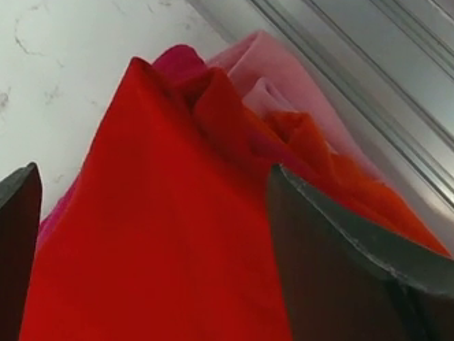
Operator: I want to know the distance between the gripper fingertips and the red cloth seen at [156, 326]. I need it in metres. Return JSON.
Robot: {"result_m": 0.076}
